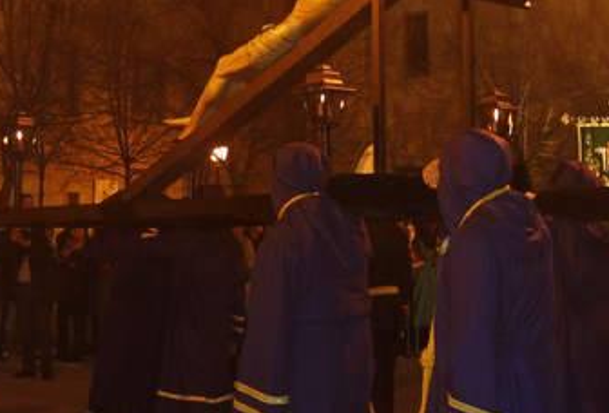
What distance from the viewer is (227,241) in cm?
1017

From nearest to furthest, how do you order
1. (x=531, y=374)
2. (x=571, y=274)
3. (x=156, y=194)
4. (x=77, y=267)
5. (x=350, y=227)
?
1. (x=531, y=374)
2. (x=350, y=227)
3. (x=571, y=274)
4. (x=156, y=194)
5. (x=77, y=267)

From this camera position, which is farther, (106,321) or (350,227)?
(106,321)

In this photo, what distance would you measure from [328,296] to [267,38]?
2.62 metres

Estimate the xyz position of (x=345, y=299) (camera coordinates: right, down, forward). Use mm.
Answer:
(208, 466, 5815)

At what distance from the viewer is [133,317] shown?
416 inches

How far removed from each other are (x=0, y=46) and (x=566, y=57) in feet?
44.8

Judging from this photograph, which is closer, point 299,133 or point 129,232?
point 129,232

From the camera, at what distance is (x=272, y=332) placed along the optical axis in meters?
5.55

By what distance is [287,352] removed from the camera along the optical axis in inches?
219

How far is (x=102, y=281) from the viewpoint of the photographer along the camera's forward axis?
680 inches

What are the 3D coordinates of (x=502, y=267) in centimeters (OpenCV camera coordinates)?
(78, 24, 448)

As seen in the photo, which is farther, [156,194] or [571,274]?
[156,194]

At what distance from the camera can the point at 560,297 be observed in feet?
23.2

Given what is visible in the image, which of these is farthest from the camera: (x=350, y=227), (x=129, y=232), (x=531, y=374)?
(x=129, y=232)

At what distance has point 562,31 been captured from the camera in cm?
2884

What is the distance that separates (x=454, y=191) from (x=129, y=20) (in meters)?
23.9

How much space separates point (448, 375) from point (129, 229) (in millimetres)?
6661

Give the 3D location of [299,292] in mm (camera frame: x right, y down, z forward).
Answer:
(-16, 418, 5701)

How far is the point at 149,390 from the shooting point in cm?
1028

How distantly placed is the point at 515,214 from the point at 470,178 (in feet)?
0.78

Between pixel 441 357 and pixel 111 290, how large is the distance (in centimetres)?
669

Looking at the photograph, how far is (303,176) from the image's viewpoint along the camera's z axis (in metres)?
5.96
